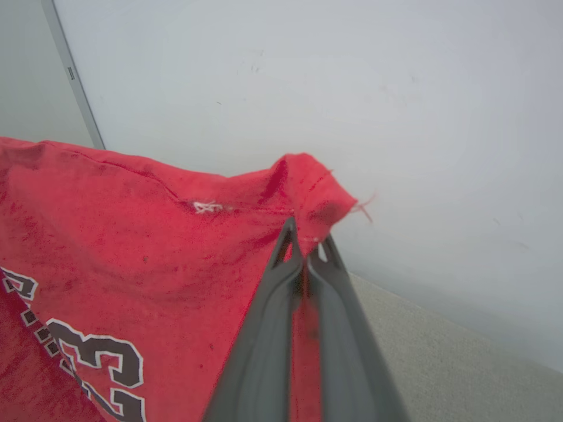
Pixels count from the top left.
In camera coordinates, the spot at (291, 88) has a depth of 21.3 inches.
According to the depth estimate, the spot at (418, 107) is 17.1 inches from the camera.
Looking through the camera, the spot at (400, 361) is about 13.9 inches away.
